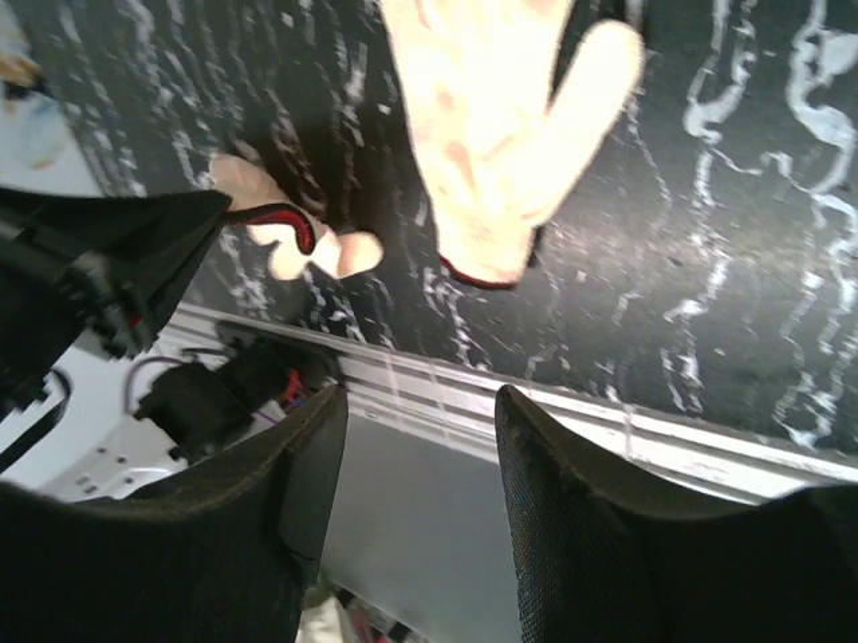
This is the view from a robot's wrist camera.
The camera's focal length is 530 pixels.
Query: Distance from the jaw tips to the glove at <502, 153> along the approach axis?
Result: Around 7.4 inches forward.
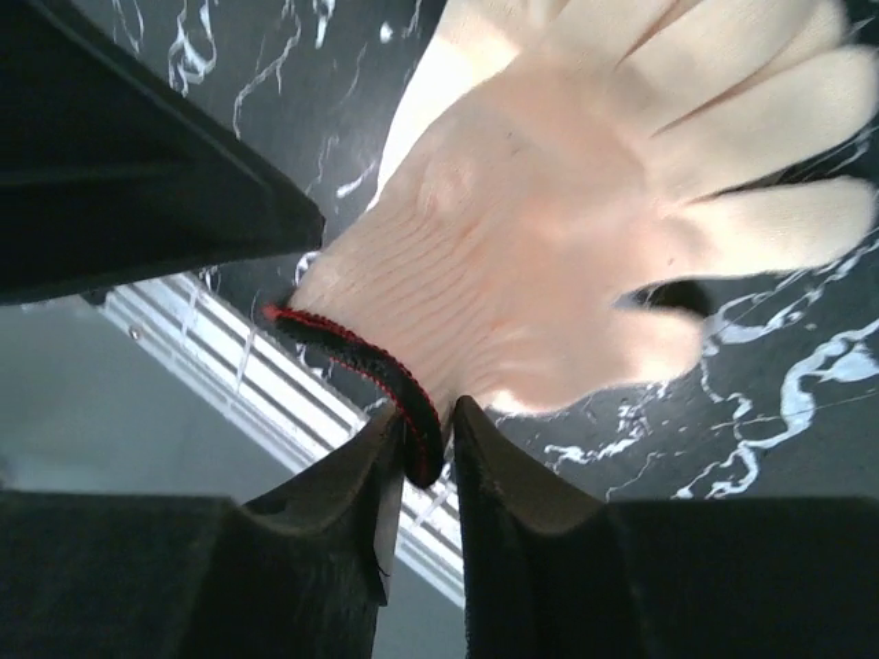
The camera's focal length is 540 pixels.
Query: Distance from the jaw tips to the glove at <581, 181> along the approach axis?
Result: Around 3.2 inches forward.
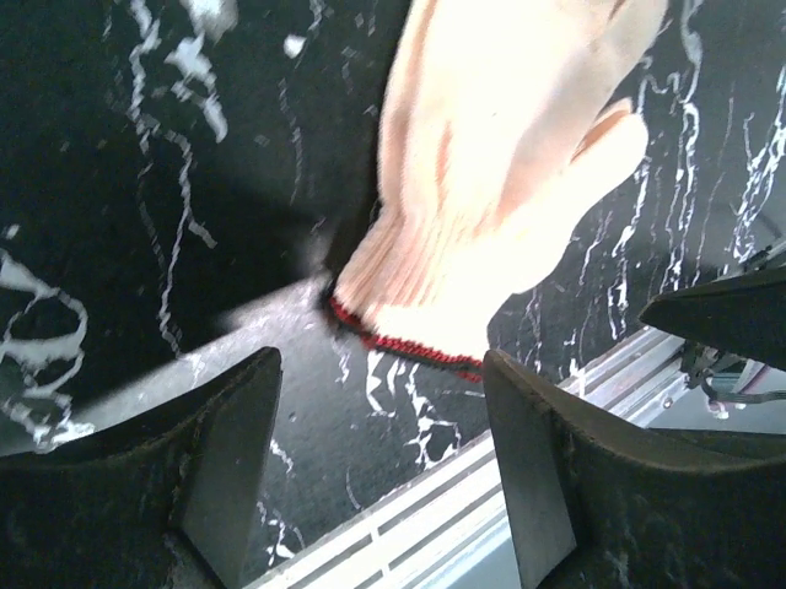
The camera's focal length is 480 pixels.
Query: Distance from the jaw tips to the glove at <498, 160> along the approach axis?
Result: Around 2.8 inches forward.
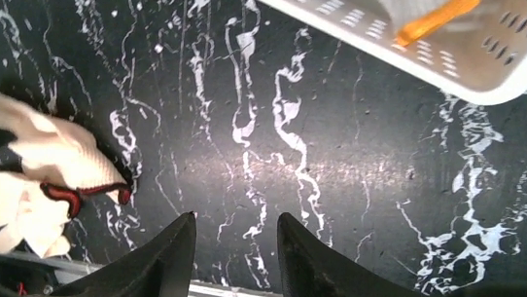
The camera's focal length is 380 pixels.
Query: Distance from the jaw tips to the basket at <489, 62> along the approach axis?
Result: Around 3.6 inches forward.
